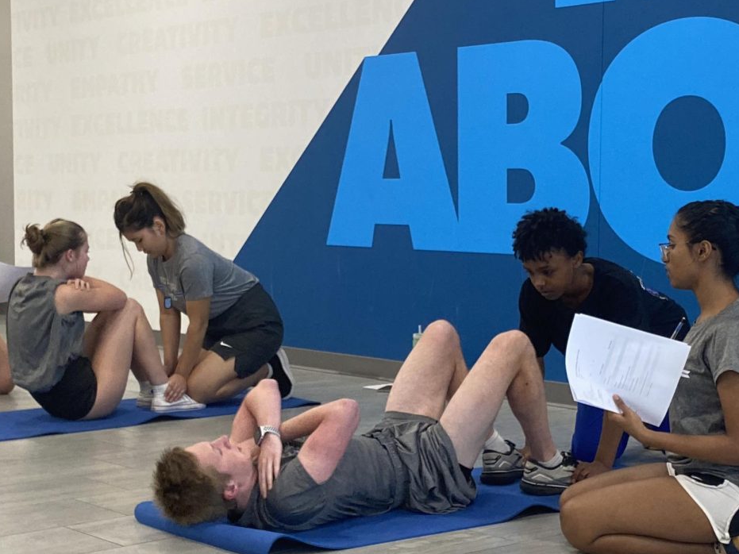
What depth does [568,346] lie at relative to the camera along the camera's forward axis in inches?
117

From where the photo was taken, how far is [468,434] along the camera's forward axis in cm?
346

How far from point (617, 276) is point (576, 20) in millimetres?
1937

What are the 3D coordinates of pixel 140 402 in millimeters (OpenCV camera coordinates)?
(-1010, 556, 5371)

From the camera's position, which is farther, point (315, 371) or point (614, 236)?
point (315, 371)

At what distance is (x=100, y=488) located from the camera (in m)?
3.92

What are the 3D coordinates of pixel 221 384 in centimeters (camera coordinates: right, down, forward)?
(-65, 47, 537)

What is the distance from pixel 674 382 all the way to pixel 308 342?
4071 mm

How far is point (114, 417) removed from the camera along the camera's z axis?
515 cm

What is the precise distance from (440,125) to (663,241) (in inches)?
54.8

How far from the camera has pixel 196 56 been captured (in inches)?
288

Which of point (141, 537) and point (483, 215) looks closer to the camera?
point (141, 537)

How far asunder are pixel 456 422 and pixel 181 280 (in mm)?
2023

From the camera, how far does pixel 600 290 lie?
154 inches

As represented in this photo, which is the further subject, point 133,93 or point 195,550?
point 133,93

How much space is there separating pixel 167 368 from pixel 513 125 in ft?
6.38

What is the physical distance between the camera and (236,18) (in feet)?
23.2

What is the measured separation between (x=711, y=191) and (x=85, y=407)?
2716mm

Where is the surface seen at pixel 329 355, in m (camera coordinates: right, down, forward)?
(-0.22, 0.42, 6.64)

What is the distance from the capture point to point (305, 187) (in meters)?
6.69

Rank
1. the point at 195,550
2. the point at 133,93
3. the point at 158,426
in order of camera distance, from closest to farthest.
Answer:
the point at 195,550 < the point at 158,426 < the point at 133,93

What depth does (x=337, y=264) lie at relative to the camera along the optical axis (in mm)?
6561

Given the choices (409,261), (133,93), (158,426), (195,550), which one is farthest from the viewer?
(133,93)
